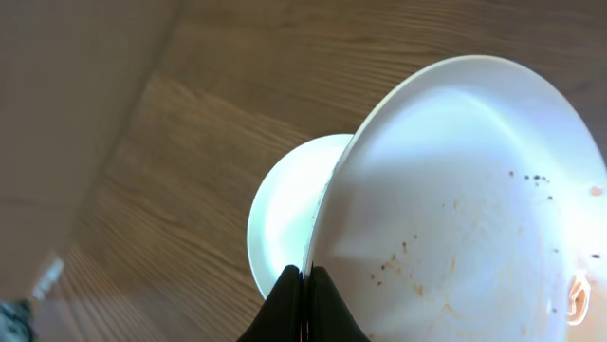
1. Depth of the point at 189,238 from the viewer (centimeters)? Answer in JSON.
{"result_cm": 37.0}
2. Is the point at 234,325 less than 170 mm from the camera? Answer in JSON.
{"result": false}
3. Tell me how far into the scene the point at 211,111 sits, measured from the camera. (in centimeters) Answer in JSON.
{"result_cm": 40.3}
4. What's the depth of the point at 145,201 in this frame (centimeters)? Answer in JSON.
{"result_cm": 41.6}
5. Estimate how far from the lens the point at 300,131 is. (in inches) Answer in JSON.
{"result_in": 13.4}
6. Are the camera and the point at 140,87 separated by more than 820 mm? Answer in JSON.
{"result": false}
